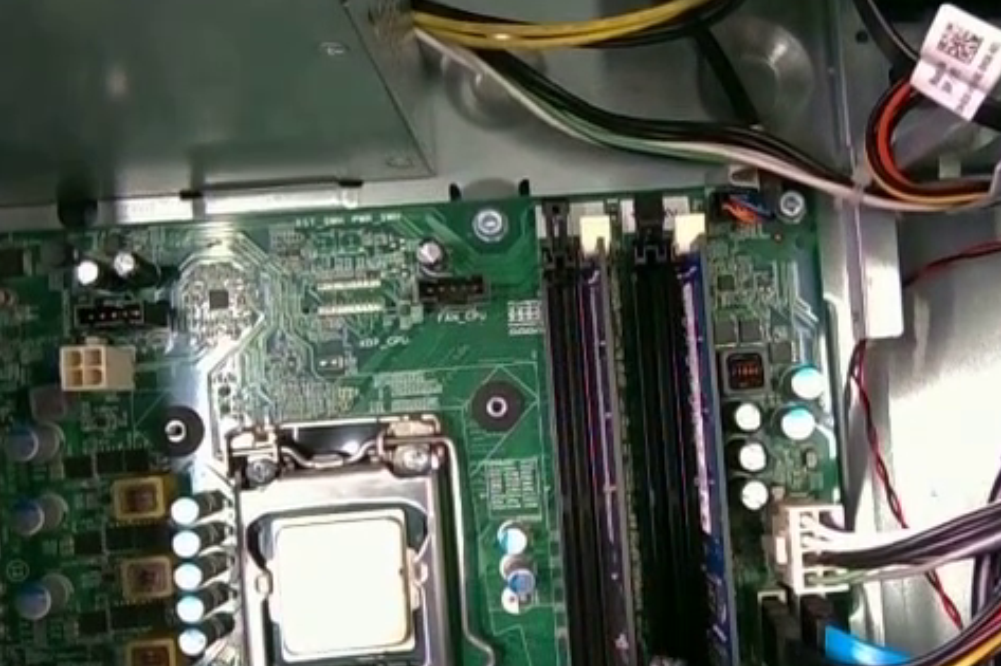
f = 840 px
Would you say the square silver processor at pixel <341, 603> is wider than 5 centimetres?
Answer: no
How should the square silver processor at pixel <341, 603> be displaced, using the camera's left/right, up/down and forward/back directions, so that it sits where the motherboard at pixel <303, 508> is? [centimeters]
Answer: 0.9 centimetres left / 2.2 centimetres up / 0.1 centimetres forward
